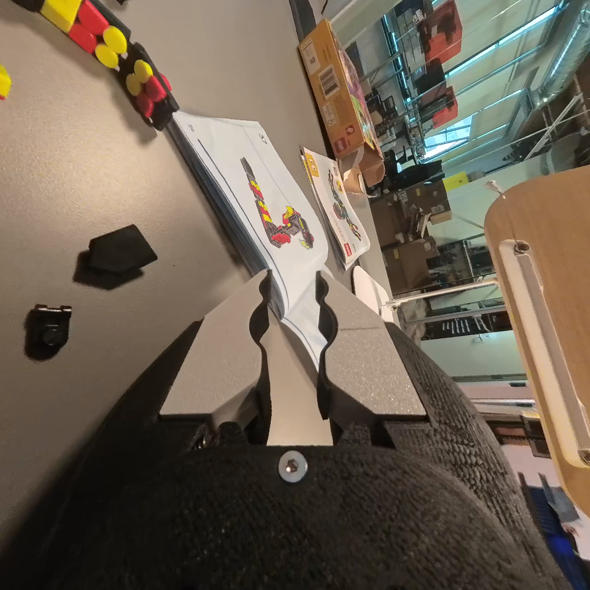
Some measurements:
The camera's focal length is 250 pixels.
Out of the point at (188, 23) and the point at (434, 232), closest to the camera is the point at (188, 23).
Between the point at (430, 82) and the point at (164, 198), the object deeper in the scene is the point at (430, 82).
The range from the camera to the point at (467, 239) is 186.8 inches.
Between the point at (102, 121) and the point at (309, 276), the one that lies farther from the camera is the point at (309, 276).
